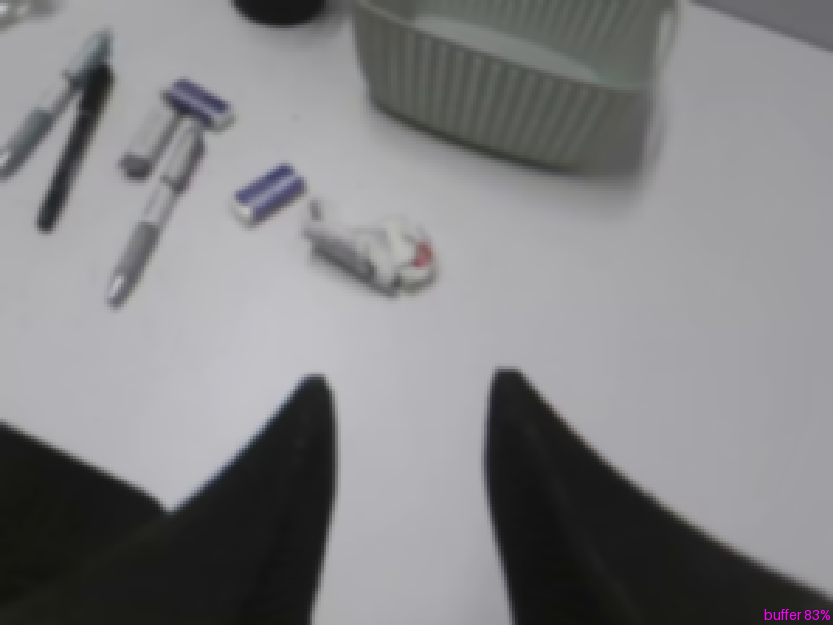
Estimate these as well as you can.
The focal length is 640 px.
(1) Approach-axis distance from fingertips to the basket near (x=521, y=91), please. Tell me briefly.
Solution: About 31.3 cm.
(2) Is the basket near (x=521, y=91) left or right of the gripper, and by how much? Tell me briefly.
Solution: Roughly 7.4 cm to the right for the basket near (x=521, y=91).
